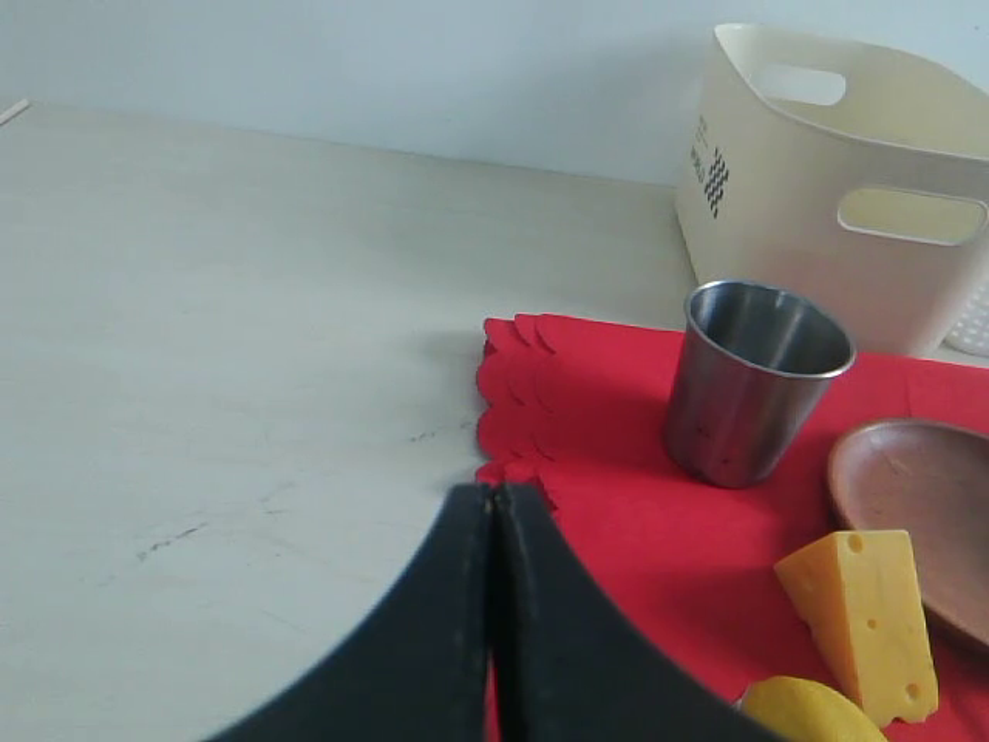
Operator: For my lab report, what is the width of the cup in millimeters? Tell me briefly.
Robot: Roughly 64 millimeters.
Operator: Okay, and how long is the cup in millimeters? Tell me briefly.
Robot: Around 98 millimeters long.
